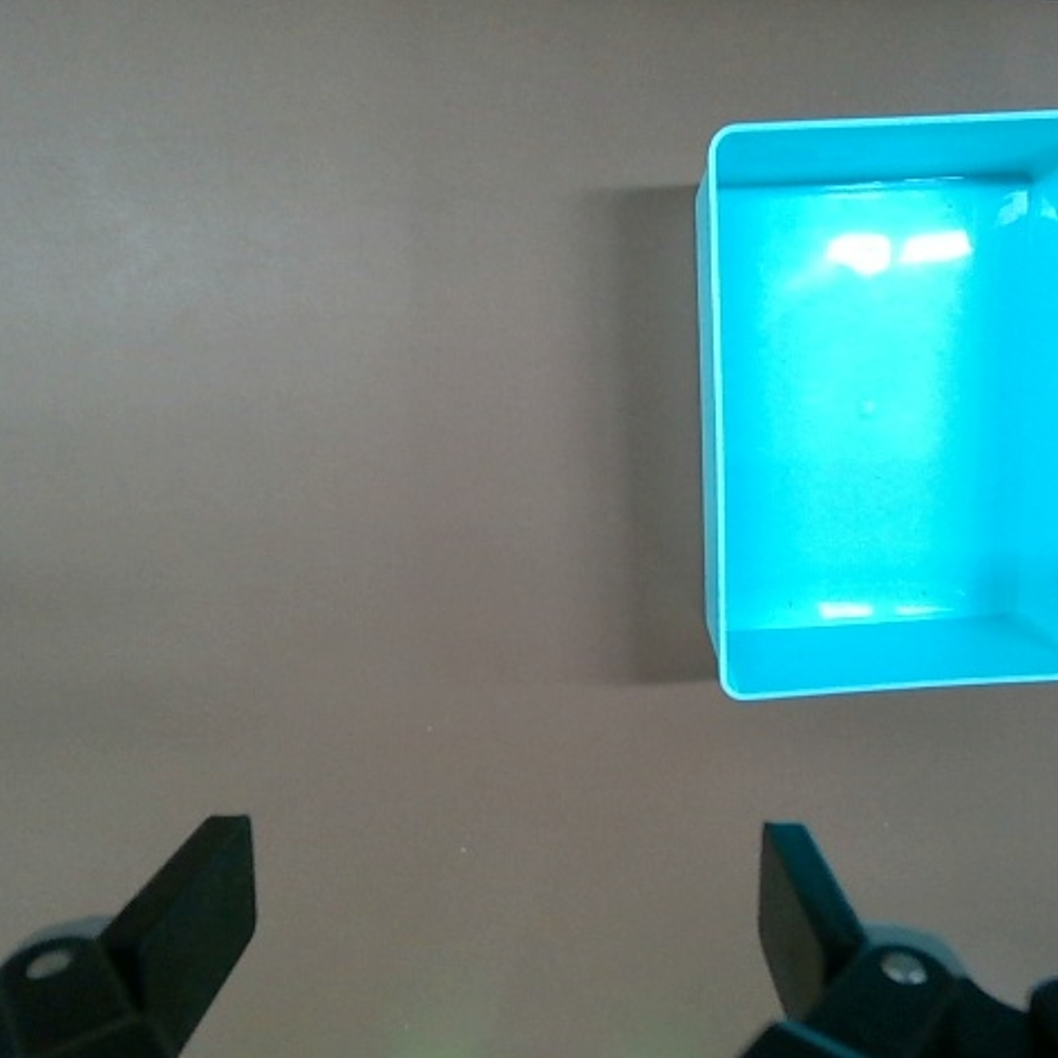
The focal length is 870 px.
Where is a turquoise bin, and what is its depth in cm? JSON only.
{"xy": [922, 285], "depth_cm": 57.8}
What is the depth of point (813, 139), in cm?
47.8
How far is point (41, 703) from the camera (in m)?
0.61
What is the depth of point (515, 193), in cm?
55.9
